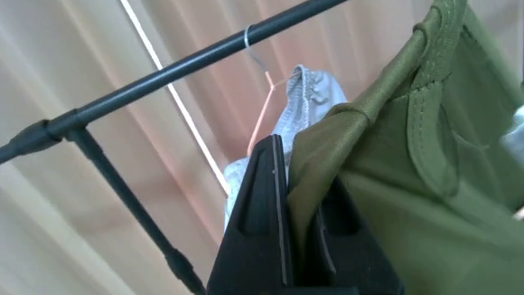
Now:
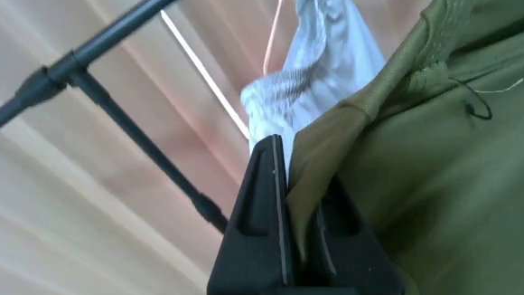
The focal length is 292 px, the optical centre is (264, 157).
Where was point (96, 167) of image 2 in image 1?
[67, 205]
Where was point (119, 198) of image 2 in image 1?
[86, 238]
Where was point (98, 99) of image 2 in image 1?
[91, 154]
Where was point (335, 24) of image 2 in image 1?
[320, 105]
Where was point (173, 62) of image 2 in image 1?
[165, 115]
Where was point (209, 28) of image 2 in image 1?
[203, 89]
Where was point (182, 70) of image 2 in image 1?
[171, 122]
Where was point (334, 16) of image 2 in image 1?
[320, 100]
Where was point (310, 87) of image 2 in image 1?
hidden
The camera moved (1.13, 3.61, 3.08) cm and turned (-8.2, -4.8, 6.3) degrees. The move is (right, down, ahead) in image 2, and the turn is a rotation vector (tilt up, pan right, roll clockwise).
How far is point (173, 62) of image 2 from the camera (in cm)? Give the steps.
Match in image 1: (165, 115)
Lens distortion: small
Corrected for the turn = (165, 115) rotated by (8.2, 4.8, -6.3) degrees = (183, 83)
Disparity in y = 83 − 62 = 21 px
Pixels from centre = 83 − 157 = -74 px
Depth = (focal length × move down − pixels from centre × move ahead) ÷ disparity = (292 × 3.61 − (-74) × 3.08) ÷ 21 = (1054.12 − (-227.92)) ÷ 21 = 1282.04 ÷ 21 = 61.0 cm
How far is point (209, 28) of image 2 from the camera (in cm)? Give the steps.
Match in image 1: (203, 89)
Lens distortion: small
Corrected for the turn = (203, 89) rotated by (8.2, 4.8, -6.3) degrees = (216, 51)
Disparity in y = 51 − 28 = 23 px
Pixels from centre = 51 − 157 = -106 px
Depth = (focal length × move down − pixels from centre × move ahead) ÷ disparity = (292 × 3.61 − (-106) × 3.08) ÷ 23 = (1054.12 − (-326.48)) ÷ 23 = 1380.6 ÷ 23 = 60.0 cm
